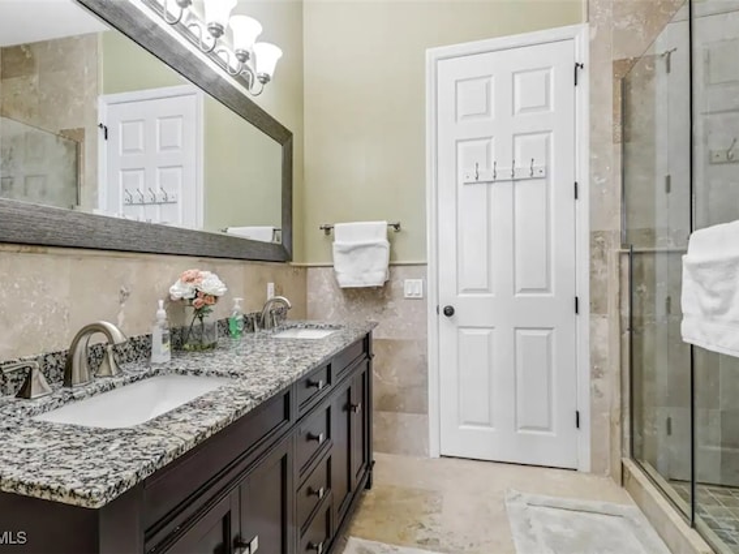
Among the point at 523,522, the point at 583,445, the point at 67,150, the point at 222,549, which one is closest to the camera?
the point at 222,549

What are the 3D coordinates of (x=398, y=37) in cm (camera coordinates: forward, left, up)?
(263, -17, 144)

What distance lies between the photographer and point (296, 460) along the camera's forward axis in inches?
49.1

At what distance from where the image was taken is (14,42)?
0.99m

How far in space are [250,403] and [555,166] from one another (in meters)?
2.15

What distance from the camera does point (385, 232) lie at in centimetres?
254

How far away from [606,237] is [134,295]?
2259 mm

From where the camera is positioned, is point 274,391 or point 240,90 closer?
point 274,391

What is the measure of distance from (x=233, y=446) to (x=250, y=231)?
1.37 meters

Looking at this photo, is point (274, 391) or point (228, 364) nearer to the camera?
point (274, 391)

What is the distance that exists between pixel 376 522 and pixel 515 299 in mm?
1358

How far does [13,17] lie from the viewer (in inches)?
39.1

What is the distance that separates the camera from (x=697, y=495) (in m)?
1.81

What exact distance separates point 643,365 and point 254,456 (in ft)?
6.66

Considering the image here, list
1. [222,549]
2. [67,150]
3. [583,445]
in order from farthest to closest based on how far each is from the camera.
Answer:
[583,445], [67,150], [222,549]

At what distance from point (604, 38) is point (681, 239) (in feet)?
3.88

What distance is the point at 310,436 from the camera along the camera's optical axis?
1370 mm

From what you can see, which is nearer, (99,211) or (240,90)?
(99,211)

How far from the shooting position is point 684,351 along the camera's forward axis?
1.98 meters

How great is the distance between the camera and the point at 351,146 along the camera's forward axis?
8.87 ft

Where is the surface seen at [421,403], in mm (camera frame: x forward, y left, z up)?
(2622, -308, -755)

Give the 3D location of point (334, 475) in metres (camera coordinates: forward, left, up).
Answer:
(1.62, 0.13, -0.74)

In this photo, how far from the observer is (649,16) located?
2.34 meters
